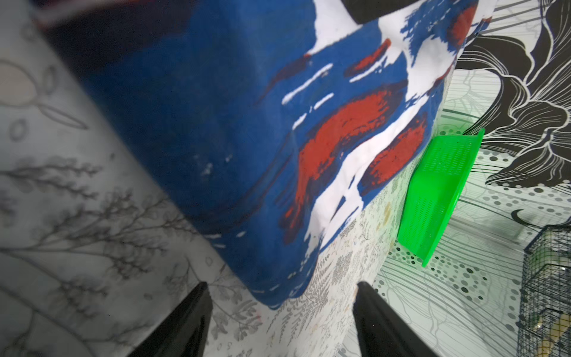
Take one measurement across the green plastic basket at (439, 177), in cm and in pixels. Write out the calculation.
True span ~ 34.4 cm
Opposite edges: (408, 249), (458, 135)
Apparent span = sqrt((458 - 408)**2 + (249 - 135)**2) = 124 px
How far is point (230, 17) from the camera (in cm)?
6.1
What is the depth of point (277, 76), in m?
0.086
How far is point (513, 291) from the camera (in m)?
0.577
